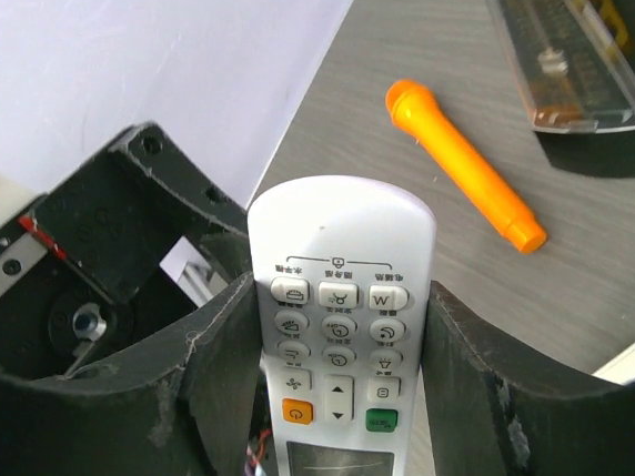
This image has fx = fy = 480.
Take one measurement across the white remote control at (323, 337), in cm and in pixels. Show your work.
True span ≈ 3.2 cm
Edges: (261, 337), (423, 337)
Span in pixels = 423 - 261 = 162 px
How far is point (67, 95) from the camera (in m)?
0.583
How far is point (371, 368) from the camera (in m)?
0.136
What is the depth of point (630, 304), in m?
0.342
